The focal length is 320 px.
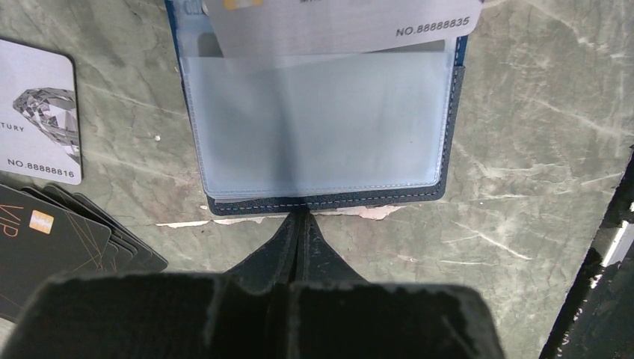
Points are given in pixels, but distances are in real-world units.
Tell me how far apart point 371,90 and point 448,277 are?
0.384 ft

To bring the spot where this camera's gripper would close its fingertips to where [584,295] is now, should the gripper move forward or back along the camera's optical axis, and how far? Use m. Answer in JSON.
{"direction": "forward", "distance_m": 0.038}

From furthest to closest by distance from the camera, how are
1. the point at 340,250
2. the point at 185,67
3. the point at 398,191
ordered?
the point at 340,250 > the point at 398,191 > the point at 185,67

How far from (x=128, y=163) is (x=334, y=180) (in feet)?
0.29

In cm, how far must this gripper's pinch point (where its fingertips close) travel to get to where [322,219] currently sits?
1.0

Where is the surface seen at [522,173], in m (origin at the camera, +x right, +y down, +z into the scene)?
(0.094, -0.003, 0.146)

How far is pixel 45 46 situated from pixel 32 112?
2.7 centimetres

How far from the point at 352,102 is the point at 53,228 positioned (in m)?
0.14

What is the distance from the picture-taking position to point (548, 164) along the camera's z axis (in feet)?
0.47

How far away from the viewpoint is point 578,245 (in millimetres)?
168

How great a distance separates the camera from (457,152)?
139 mm

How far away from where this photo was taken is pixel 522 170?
145mm

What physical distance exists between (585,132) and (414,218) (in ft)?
0.26

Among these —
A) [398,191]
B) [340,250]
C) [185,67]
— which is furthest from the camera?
[340,250]

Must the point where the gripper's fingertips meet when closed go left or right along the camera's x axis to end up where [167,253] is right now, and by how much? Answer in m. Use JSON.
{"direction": "left", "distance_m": 0.068}

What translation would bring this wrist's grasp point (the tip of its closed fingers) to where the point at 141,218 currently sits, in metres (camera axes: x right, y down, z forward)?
(-0.075, 0.000, 0.000)

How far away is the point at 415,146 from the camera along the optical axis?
4.91 inches

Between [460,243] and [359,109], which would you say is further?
[460,243]

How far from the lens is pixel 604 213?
159 millimetres

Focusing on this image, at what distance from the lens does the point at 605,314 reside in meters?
0.20

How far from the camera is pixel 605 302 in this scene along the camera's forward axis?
19.0 centimetres

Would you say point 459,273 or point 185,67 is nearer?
point 185,67

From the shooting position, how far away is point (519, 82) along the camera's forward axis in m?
0.12

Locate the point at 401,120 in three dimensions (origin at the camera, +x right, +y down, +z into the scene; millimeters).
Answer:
(32, -23, 120)

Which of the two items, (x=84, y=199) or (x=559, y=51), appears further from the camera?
(x=84, y=199)

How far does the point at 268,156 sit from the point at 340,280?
0.07 m

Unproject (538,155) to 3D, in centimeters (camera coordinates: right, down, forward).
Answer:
(9.8, -1.1, 14.1)
